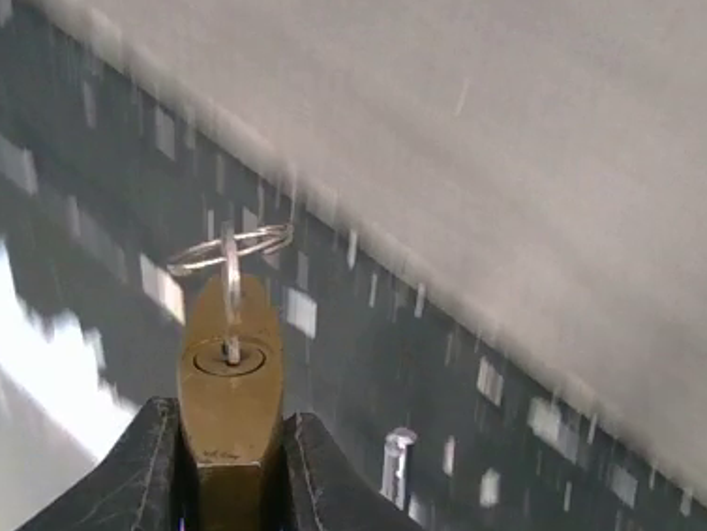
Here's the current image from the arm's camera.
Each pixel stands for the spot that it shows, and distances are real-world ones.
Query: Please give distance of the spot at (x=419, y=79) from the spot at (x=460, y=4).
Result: That's roughly 29 millimeters.
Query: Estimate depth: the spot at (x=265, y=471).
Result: The camera is 115 millimeters from the spot at (x=265, y=471).
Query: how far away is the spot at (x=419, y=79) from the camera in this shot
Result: 298 millimeters.
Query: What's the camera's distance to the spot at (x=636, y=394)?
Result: 265 millimeters or so.
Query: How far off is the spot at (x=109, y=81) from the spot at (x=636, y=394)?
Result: 232 millimeters
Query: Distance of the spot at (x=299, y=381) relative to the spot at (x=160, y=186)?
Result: 96 millimeters
